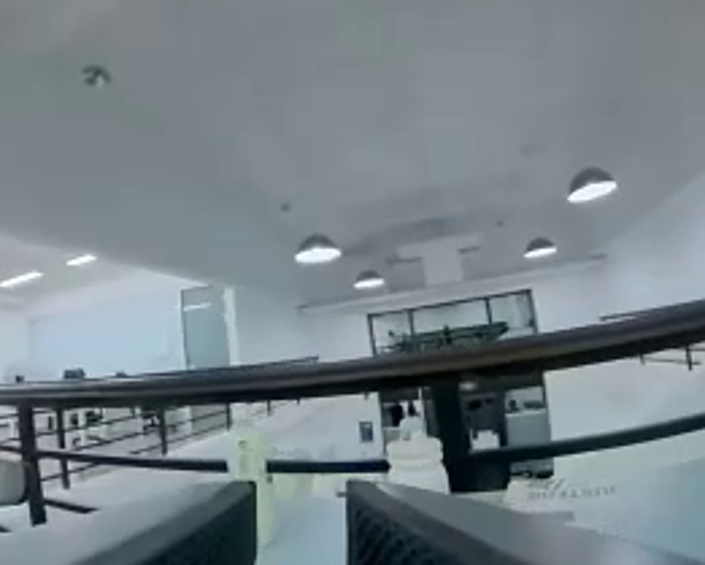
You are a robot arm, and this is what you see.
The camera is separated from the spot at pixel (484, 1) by 2.9 meters.
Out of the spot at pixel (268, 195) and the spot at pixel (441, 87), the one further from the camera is the spot at pixel (268, 195).
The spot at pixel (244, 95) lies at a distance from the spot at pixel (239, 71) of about 0.3 meters.
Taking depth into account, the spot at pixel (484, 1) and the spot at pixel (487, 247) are 4.7 meters apart.
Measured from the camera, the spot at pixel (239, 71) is 3.2 meters away.
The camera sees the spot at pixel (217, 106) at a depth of 3.5 meters.
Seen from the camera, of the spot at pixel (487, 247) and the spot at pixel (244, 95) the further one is the spot at pixel (487, 247).
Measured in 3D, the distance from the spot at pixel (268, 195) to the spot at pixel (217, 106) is 1.8 meters.
